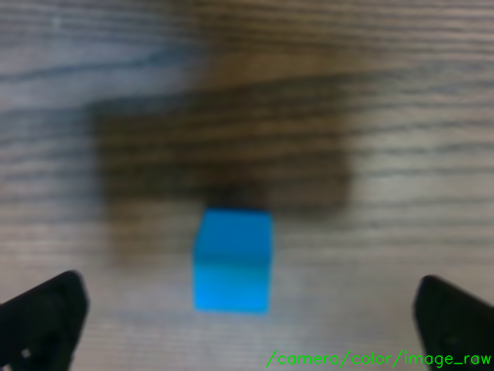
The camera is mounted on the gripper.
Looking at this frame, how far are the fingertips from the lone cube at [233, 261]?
1.3 centimeters
